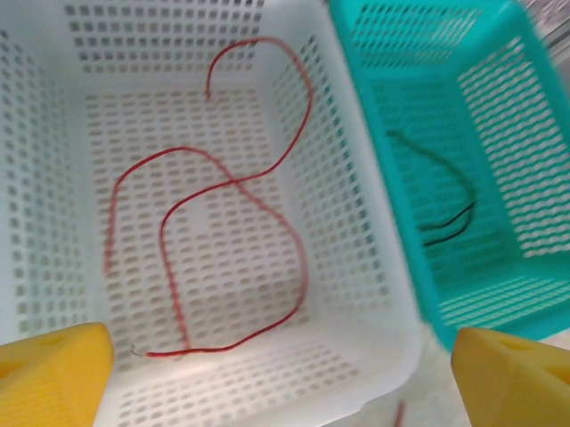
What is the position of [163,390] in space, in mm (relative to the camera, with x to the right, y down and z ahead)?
(-88, 132, 265)

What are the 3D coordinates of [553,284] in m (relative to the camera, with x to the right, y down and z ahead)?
(0.292, 0.072, 0.368)

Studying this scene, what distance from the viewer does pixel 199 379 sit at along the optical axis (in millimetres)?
275

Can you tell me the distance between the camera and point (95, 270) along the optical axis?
0.29 m

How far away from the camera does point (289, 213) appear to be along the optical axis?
35.4cm

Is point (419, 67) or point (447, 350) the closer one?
point (447, 350)

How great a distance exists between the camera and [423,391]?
0.36 metres

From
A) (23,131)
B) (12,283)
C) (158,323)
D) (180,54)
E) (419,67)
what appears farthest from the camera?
(419,67)

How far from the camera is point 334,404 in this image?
0.734 feet

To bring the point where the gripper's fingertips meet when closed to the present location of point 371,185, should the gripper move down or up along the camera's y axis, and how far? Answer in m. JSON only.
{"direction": "up", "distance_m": 0.059}

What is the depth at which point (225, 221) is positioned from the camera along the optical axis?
33.5 centimetres

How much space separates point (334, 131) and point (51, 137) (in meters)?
0.23

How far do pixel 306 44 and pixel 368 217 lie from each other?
0.17 meters

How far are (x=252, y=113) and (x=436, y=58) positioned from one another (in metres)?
0.26

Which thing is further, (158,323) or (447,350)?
(158,323)

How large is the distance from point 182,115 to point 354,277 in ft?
0.75

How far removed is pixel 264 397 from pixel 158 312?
11.8 centimetres

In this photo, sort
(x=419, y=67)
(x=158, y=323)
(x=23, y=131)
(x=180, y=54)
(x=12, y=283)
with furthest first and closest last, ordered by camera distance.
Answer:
(x=419, y=67) → (x=180, y=54) → (x=158, y=323) → (x=23, y=131) → (x=12, y=283)

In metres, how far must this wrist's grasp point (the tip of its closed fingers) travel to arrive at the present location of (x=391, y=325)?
0.19

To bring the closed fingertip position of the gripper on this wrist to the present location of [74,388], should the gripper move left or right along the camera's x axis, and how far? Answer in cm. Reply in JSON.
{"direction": "left", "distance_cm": 4.8}

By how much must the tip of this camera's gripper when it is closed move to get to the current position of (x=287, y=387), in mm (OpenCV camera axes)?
(5, 86, 151)

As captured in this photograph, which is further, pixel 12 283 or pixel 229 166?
pixel 229 166

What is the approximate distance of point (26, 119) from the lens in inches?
9.69

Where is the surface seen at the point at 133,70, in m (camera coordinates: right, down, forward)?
(-0.141, -0.141, 0.335)

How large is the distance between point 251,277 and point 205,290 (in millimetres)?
44

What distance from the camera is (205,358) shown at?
301 mm

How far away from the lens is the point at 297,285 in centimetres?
33.9
